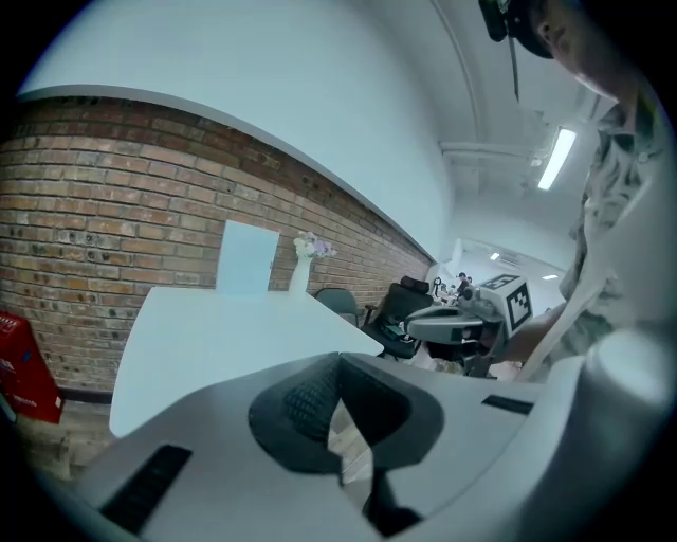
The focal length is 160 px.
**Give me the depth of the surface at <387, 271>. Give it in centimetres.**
About 177.0cm.

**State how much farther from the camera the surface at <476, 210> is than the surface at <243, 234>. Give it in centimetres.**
About 188.4cm.

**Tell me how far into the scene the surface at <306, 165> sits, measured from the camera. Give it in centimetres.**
About 76.7cm.

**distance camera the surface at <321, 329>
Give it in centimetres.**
About 64.2cm.

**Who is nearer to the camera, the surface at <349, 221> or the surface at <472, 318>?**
The surface at <472, 318>.

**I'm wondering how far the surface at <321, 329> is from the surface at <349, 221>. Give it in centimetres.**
About 79.0cm.

